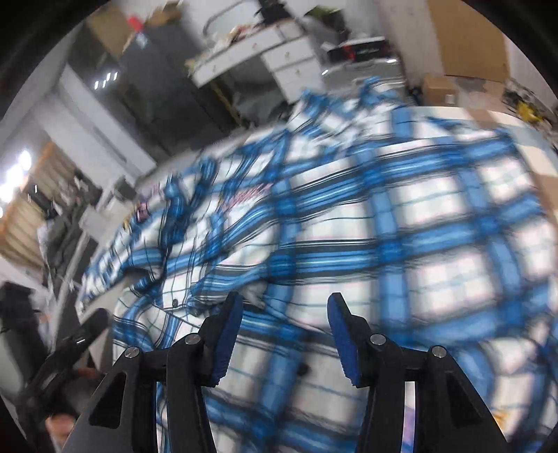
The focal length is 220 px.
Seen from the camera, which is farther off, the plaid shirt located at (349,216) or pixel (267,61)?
Pixel (267,61).
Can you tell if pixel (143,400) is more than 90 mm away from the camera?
No.
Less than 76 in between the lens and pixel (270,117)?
Yes.
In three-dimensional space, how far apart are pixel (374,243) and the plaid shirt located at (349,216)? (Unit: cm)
4 cm.
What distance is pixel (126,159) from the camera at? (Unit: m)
2.17 m.
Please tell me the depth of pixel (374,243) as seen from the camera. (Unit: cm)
18 cm.
